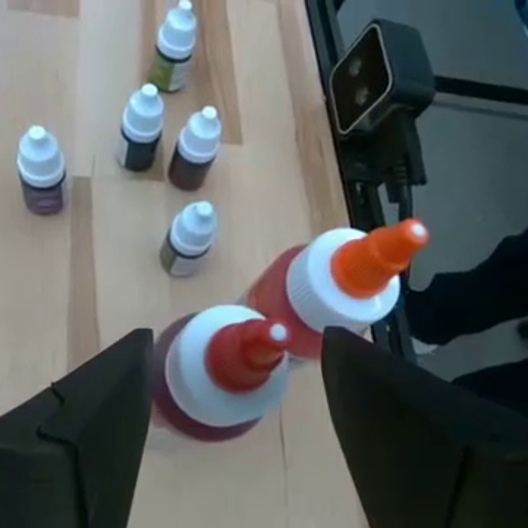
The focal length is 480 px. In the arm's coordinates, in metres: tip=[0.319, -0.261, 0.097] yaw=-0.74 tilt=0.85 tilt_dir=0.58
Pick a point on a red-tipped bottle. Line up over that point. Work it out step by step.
Red-tipped bottle: pixel (219, 357)
Spot straight below the gripper: (242, 350)
Gap right in the image ≈ -0.009 m
Gap up in the image ≈ -0.005 m
Image right, in the arm's axes = (cos(yaw), sin(yaw)) = (cos(-0.74), sin(-0.74)) = (0.738, -0.674)
Image up, in the arm's axes = (-sin(yaw), cos(yaw)) = (0.674, 0.738)
Move = gap right * image right + gap up * image up = -0.009 * (0.738, -0.674) + (-0.005) * (0.674, 0.738) = (-0.010, 0.002) m
New position = tip + move = (0.319, -0.261) + (-0.010, 0.002) = (0.309, -0.259) m
Length of the move = sqrt((-0.010)^2 + 0.002^2) = 0.010 m
Lined up to begin with (within 0.02 m)? 0.010 < 0.02, so yes
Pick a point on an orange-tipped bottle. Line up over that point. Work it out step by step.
Orange-tipped bottle: pixel (327, 285)
Spot straight below the gripper: (242, 350)
Gap right in the image ≈ 0.023 m
Gap up in the image ≈ 0.018 m
Image right, in the arm's axes = (cos(yaw), sin(yaw)) = (cos(-0.74), sin(-0.74)) = (0.738, -0.674)
Image up, in the arm's axes = (-sin(yaw), cos(yaw)) = (0.674, 0.738)
Move = gap right * image right + gap up * image up = 0.023 * (0.738, -0.674) + 0.018 * (0.674, 0.738) = (0.029, -0.002) m
New position = tip + move = (0.319, -0.261) + (0.029, -0.002) = (0.348, -0.263) m
Length of the move = sqrt(0.029^2 + (-0.002)^2) = 0.029 m
Lined up to begin with (within 0.02 m)? 0.029 >= 0.02, so no
